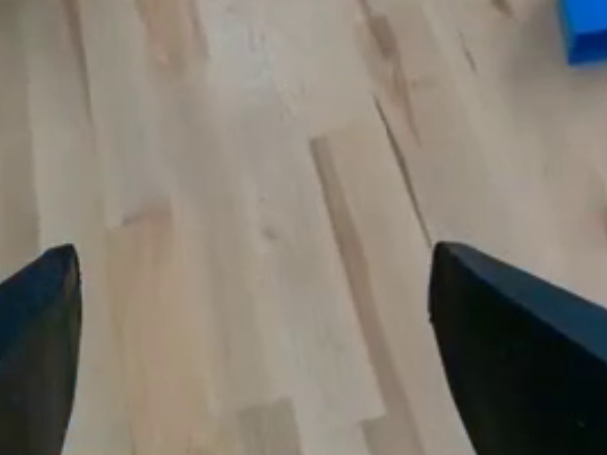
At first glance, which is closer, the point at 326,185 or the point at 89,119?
the point at 326,185

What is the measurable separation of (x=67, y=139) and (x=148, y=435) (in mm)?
200

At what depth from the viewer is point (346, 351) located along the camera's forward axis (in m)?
0.381

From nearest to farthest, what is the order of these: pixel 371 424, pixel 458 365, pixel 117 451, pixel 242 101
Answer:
pixel 458 365 < pixel 371 424 < pixel 117 451 < pixel 242 101

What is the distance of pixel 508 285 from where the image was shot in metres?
0.094

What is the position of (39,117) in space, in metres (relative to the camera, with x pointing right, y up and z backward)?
(-0.182, 0.076, -0.487)

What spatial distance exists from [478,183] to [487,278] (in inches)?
12.10

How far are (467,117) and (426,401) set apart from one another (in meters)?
0.150

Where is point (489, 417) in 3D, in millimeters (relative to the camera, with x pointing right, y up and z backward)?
(22, -23, -96)

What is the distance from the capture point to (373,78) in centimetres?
43.1

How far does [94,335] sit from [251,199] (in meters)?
0.119

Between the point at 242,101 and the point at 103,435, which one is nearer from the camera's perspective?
the point at 103,435

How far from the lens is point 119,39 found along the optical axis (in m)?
0.493

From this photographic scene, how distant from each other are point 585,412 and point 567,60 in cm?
36.0

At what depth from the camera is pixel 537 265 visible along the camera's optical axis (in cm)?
37.3

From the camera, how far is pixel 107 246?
0.437 m

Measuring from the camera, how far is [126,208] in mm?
443

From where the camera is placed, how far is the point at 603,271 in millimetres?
365

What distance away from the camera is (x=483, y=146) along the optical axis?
40.0 cm

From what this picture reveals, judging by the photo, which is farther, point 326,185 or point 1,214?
point 1,214

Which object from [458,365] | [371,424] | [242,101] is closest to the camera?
[458,365]

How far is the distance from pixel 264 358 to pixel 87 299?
116 mm

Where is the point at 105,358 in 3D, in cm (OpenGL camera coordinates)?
(-11.1, -7.3, -41.2)
